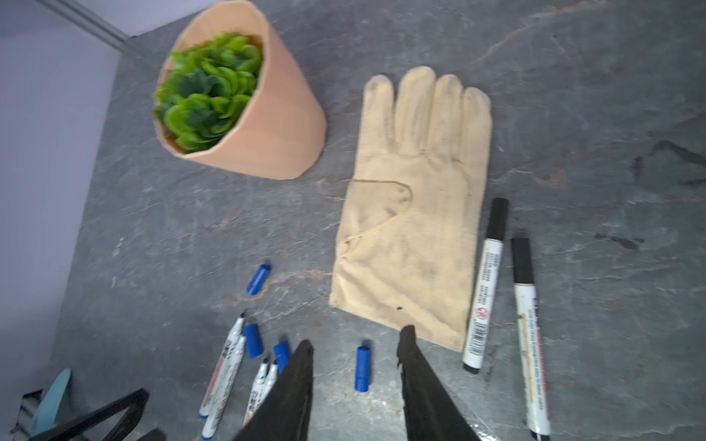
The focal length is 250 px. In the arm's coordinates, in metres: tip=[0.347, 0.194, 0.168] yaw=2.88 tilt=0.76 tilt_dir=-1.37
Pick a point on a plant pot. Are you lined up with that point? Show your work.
Plant pot: pixel (273, 144)
Where the gripper would land if lowered straight down: (418, 301)
Error right in the image ~ -0.109 m
Error up in the image ~ 0.131 m
Image right, in the arm's axes = (cos(yaw), sin(yaw)) = (cos(2.88), sin(2.88)) = (-0.966, 0.259)
Image up, in the arm's axes = (-sin(yaw), cos(yaw)) = (-0.259, -0.966)
Move = error right * image right + error up * image up = -0.109 * (-0.966, 0.259) + 0.131 * (-0.259, -0.966) = (0.071, -0.155) m
Target = tip + move = (0.347, 0.194) + (0.071, -0.155) = (0.418, 0.039) m
Length of the move = sqrt(0.071**2 + (-0.155)**2) = 0.170 m
Lined up (within 0.02 m)? 0.170 >= 0.02, so no
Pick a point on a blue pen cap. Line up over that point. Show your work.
Blue pen cap: pixel (364, 351)
Where the gripper would land if lowered straight down: (418, 301)
Error right in the image ~ -0.052 m
Error up in the image ~ -0.045 m
Image right, in the arm's axes = (cos(yaw), sin(yaw)) = (cos(2.88), sin(2.88)) = (-0.966, 0.259)
Image up, in the arm's axes = (-sin(yaw), cos(yaw)) = (-0.259, -0.966)
Move = error right * image right + error up * image up = -0.052 * (-0.966, 0.259) + (-0.045) * (-0.259, -0.966) = (0.062, 0.030) m
Target = tip + move = (0.347, 0.194) + (0.062, 0.030) = (0.409, 0.224) m
Length of the move = sqrt(0.062**2 + 0.030**2) = 0.069 m
Lined up already (within 0.02 m)? 0.069 >= 0.02, so no
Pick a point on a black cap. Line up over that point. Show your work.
Black cap: pixel (498, 208)
Where the gripper would land if lowered straight down: (418, 301)
Error right in the image ~ 0.072 m
Error up in the image ~ 0.074 m
Image right, in the arm's axes = (cos(yaw), sin(yaw)) = (cos(2.88), sin(2.88)) = (-0.966, 0.259)
Image up, in the arm's axes = (-sin(yaw), cos(yaw)) = (-0.259, -0.966)
Move = error right * image right + error up * image up = 0.072 * (-0.966, 0.259) + 0.074 * (-0.259, -0.966) = (-0.089, -0.053) m
Target = tip + move = (0.347, 0.194) + (-0.089, -0.053) = (0.258, 0.141) m
Length of the move = sqrt((-0.089)**2 + (-0.053)**2) = 0.104 m
Lined up already (within 0.02 m)? 0.104 >= 0.02, so no
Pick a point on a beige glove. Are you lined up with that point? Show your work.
Beige glove: pixel (408, 232)
Where the gripper would land if lowered straight down: (418, 301)
Error right in the image ~ -0.006 m
Error up in the image ~ 0.061 m
Image right, in the arm's axes = (cos(yaw), sin(yaw)) = (cos(2.88), sin(2.88)) = (-0.966, 0.259)
Image up, in the arm's axes = (-sin(yaw), cos(yaw)) = (-0.259, -0.966)
Move = error right * image right + error up * image up = -0.006 * (-0.966, 0.259) + 0.061 * (-0.259, -0.966) = (-0.010, -0.060) m
Target = tip + move = (0.347, 0.194) + (-0.010, -0.060) = (0.337, 0.134) m
Length of the move = sqrt((-0.010)**2 + (-0.060)**2) = 0.061 m
Lined up (within 0.02 m)? 0.061 >= 0.02, so no
